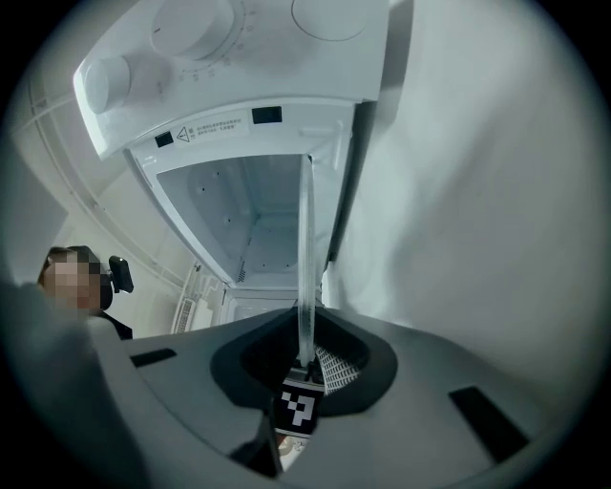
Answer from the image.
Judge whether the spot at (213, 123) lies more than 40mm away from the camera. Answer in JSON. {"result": true}
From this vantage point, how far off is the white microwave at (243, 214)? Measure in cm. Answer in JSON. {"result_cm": 40.7}
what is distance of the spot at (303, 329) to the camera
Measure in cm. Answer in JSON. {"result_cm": 9.9}
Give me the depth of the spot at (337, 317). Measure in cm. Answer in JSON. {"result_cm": 8.9}
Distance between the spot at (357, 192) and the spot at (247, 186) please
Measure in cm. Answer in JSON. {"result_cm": 35.1}
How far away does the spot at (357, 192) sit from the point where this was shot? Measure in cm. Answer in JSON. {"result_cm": 15.0}
